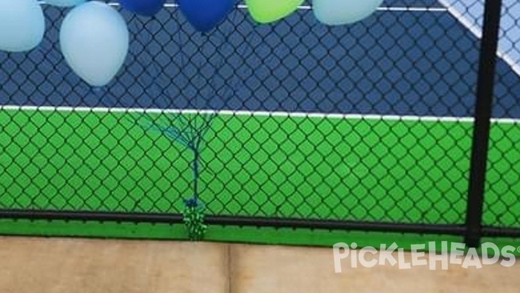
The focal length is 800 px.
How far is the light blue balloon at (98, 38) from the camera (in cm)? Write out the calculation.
Edge pixels: (93, 0), (93, 86)
Physical span: about 34.3 cm
Span in pixels = 86 - 0 = 86 px
Depth = focal length * physical span / span in pixels = 800 * 34.3 / 86 = 319.1 cm
